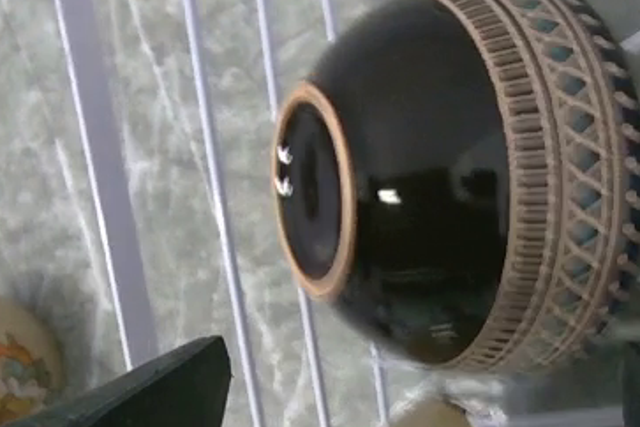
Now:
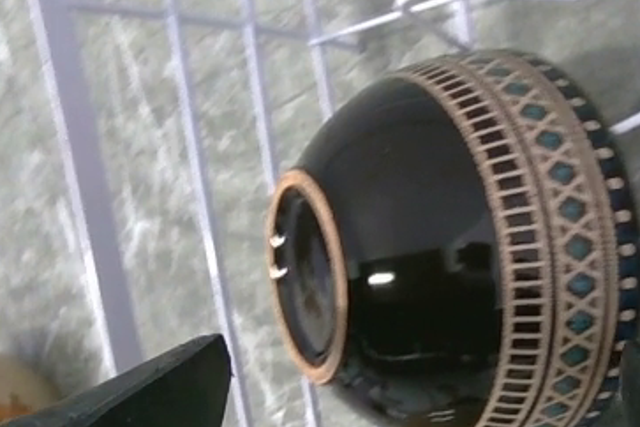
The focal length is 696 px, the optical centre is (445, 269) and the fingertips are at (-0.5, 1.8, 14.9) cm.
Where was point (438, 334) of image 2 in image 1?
[442, 253]
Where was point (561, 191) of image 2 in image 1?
[569, 102]
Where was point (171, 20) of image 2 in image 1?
out of view
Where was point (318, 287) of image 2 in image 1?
[323, 202]
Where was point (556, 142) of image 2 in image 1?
[564, 53]
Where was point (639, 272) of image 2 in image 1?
out of view
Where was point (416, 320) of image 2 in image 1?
[422, 238]
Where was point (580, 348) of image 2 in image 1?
[582, 260]
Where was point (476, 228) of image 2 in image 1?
[485, 141]
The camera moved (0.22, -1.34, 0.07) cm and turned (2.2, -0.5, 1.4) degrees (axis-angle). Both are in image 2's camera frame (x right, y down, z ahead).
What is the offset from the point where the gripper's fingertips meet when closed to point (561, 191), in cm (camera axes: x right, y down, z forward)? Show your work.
In image 1: (569, 102)
Lens distortion: small
With the camera's turn undone = (569, 102) rotated by (-2.2, 0.5, -1.4) degrees = (570, 127)
Shift in y = 127 - 191 = -64 px
Pixels from centre = 127 - 269 = -142 px
Depth = (focal length * move down - pixels from centre * move ahead) / shift = (696 * (-1.34) - (-142) * 0.07) / (-64) = (-932.64 - (-9.94)) / (-64) = -922.7 / (-64) = 14.4 cm
Right of the camera = (x - centre x) * depth / focal length = (561 - 445) * 14.4 / 696 = 2.4 cm
Down from the camera = (y - centre y) * depth / focal length = (191 - 269) * 14.4 / 696 = -1.6 cm
From the fingertips = (right, down, depth) - fingertips = (2.4, -1.6, 14.4) - (-0.5, 1.8, 14.9) = (2.9, -3.4, -0.5) cm
Between the fingers? no
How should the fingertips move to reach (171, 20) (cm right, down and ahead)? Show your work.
In image 1: out of view, so can't triangulate
Estimated depth: about 21.4 cm
Right of the camera = (x - centre x) * depth / focal length = (171 - 445) * 21.4 / 696 = -8.4 cm
Down from the camera = (y - centre y) * depth / focal length = (20 - 269) * 21.4 / 696 = -7.7 cm
From the fingertips = (right, down, depth) - fingertips = (-8.4, -7.7, 21.4) - (-0.5, 1.8, 14.9) = (-7.9, -9.5, 6.5) cm
Between the fingers? no
